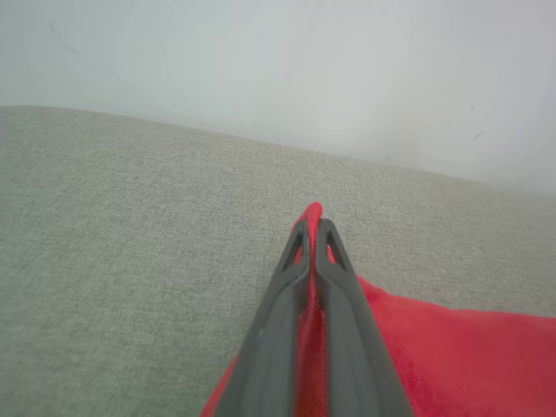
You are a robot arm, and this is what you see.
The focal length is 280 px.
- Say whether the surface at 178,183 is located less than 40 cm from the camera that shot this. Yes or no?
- Yes.
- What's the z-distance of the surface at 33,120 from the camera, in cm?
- 25.2 cm.
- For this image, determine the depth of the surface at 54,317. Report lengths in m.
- 0.122 m.
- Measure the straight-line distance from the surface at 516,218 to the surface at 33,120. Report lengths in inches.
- 17.6 in.
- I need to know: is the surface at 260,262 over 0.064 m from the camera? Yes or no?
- Yes.
